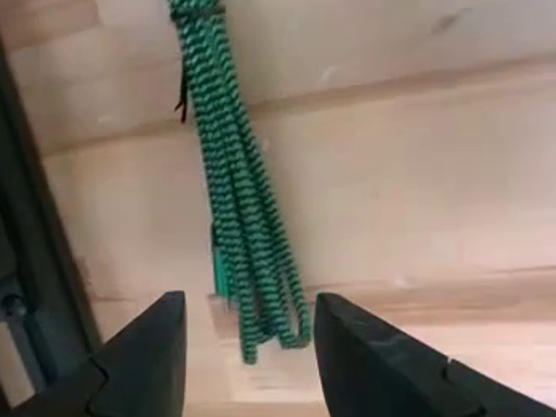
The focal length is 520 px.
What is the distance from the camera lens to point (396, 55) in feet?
0.42

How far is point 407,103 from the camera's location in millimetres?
133

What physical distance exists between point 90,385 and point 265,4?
10.0 centimetres

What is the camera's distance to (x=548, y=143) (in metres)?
0.13

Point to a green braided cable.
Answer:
(233,172)

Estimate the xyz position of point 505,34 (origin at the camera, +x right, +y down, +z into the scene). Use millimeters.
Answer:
(50, -39, 126)

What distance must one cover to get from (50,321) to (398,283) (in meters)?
0.11

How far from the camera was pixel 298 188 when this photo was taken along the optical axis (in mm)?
144

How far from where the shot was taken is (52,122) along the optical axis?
0.504ft

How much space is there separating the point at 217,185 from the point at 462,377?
0.261 feet

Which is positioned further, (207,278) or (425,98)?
(207,278)

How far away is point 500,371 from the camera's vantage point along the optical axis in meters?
0.16

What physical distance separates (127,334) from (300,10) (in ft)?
0.29

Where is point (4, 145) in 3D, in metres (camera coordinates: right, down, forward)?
(-0.079, -0.018, 0.141)

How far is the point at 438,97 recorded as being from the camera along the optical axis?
0.434 feet

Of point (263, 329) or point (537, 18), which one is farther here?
point (263, 329)

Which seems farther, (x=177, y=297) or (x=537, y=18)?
(x=537, y=18)

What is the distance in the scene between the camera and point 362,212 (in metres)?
0.14
